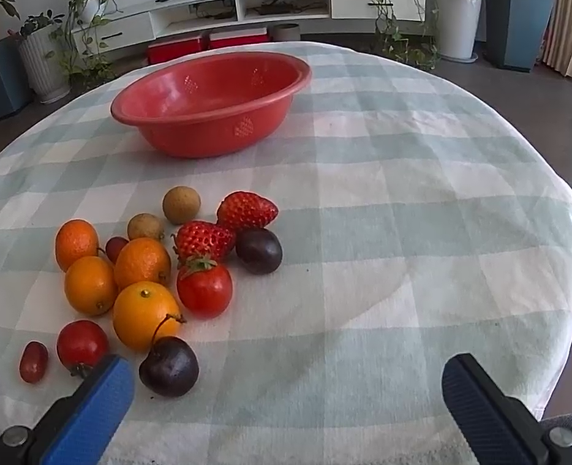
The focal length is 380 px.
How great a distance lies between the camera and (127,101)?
0.343 m

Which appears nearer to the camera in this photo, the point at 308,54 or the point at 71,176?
the point at 71,176

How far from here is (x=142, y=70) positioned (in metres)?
0.587

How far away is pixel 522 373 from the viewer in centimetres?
16.2

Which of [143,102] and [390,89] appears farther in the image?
[390,89]

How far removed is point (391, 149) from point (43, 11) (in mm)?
2664

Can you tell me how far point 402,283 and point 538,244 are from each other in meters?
0.115

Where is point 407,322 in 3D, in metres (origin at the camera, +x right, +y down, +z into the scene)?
(0.068, 0.050, 0.197)

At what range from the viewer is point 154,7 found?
5.734ft

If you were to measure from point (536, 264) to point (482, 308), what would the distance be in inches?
2.47

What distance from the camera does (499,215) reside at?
0.251 meters

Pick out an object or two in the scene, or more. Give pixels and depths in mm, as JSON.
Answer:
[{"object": "cherry", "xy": [168, 366], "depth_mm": 164}]

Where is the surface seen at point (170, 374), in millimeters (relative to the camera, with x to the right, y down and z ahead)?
(-55, 66, 163)

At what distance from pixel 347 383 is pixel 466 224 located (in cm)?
14.9

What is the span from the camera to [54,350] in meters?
0.197

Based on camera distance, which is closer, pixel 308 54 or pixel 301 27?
pixel 308 54

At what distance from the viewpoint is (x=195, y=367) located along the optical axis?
173 mm

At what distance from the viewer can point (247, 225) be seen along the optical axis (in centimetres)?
23.5
